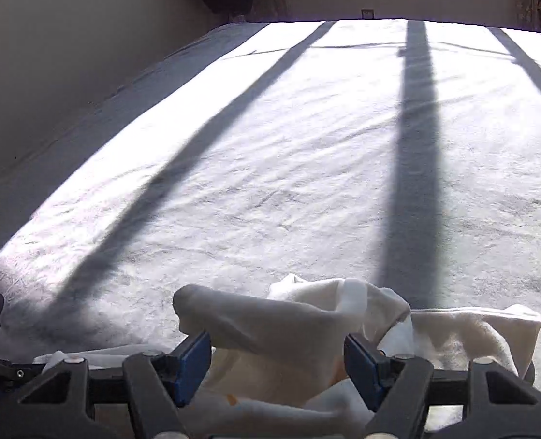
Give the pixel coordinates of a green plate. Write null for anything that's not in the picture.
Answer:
null
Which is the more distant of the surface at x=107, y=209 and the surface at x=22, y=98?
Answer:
surface at x=22, y=98
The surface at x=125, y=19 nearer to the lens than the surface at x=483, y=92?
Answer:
No
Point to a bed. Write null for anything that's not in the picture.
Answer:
x=272, y=148
